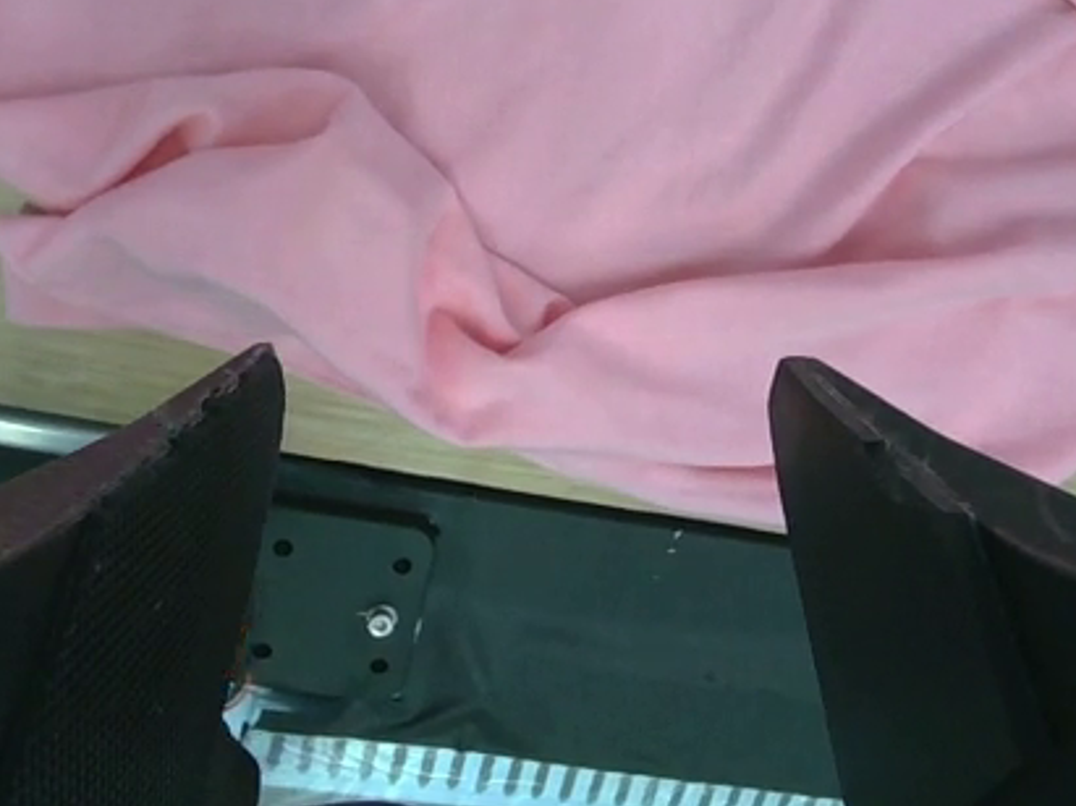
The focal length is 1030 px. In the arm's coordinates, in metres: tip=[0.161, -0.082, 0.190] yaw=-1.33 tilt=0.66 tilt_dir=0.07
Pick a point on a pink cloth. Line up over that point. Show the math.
Pink cloth: at (551, 27)
Going straight down, the gripper lands at: (463, 183)
Error right in the picture ≈ 0.027 m
Error up in the picture ≈ 0.048 m
Picture right, in the arm's axes = (cos(yaw), sin(yaw)) = (cos(-1.33), sin(-1.33)) = (0.238, -0.971)
Picture up, in the arm's axes = (-sin(yaw), cos(yaw)) = (0.971, 0.238)
Move = error right × picture right + error up × picture up = 0.027 × (0.238, -0.971) + 0.048 × (0.971, 0.238) = (0.053, -0.015) m
Target = tip + move = (0.161, -0.082) + (0.053, -0.015) = (0.214, -0.097) m
Distance to move = √(0.053² + (-0.015)²) = 0.055 m
Already lined up (within 0.02 m)? 0.055 ≥ 0.02, so no
